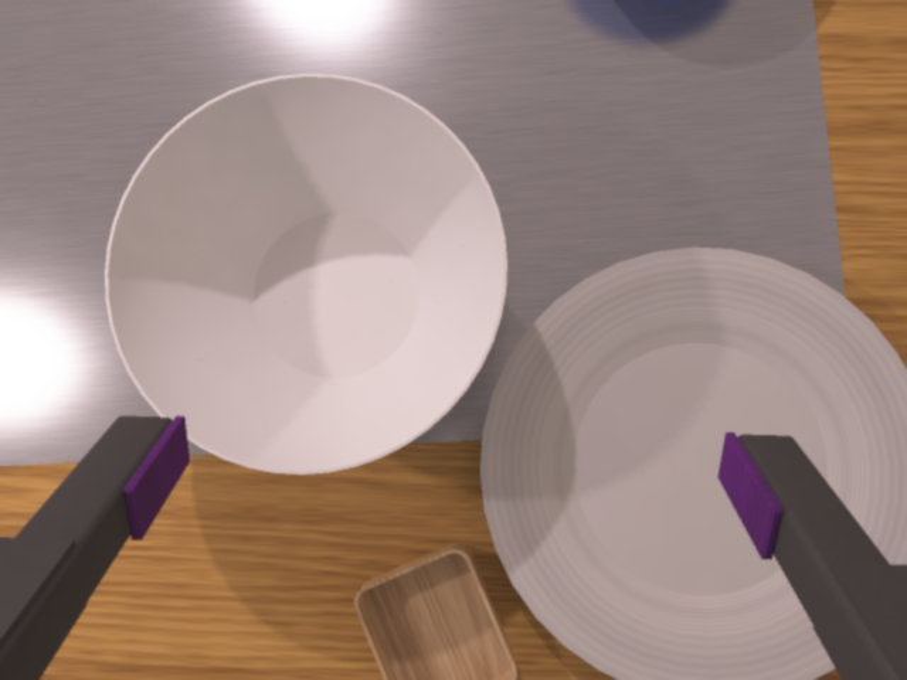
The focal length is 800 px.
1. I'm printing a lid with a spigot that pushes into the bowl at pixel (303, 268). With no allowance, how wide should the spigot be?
6.6 inches
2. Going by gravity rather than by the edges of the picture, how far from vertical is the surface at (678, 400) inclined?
90 deg
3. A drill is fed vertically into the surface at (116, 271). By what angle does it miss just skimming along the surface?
10 deg
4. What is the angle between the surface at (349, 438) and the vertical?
31 deg
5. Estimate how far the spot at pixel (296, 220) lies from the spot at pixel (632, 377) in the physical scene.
7.3 inches
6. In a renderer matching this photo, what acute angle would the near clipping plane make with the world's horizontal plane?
7 deg
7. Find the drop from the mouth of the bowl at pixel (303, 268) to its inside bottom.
2.7 inches
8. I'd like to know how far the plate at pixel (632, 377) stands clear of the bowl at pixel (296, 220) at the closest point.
1.3 inches
